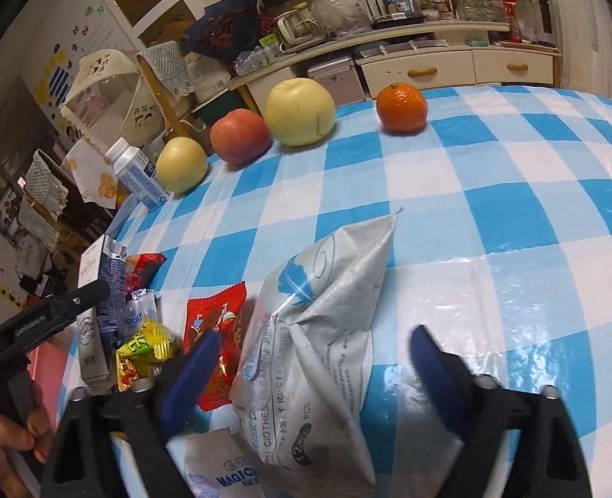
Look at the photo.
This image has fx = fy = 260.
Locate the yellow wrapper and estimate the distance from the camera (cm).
148,352, 13 cm
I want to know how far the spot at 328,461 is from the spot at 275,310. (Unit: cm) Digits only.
7
